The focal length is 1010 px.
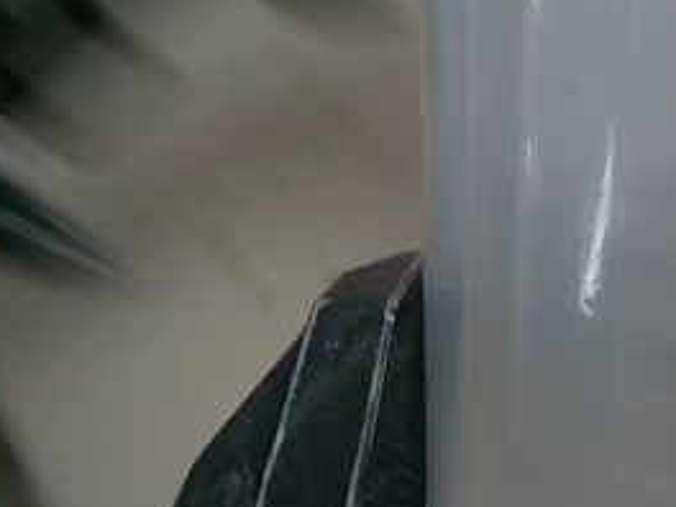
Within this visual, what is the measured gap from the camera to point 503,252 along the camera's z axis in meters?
0.083

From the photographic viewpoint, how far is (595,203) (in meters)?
0.080

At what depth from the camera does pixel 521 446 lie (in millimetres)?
85

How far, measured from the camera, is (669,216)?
7.9cm

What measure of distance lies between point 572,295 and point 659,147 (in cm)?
1.4

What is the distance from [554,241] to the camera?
8.1 cm

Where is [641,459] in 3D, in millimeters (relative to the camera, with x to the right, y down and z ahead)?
(25, 17, 83)

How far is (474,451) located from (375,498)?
22 mm

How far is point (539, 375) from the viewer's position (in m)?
0.084

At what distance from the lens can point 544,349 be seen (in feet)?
0.273

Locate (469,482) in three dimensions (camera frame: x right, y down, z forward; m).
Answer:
(0.011, 0.020, 0.088)

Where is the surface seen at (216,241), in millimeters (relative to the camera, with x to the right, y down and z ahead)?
(-33, -3, 283)

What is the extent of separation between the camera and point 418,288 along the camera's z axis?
0.092 m

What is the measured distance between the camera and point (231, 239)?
0.282m
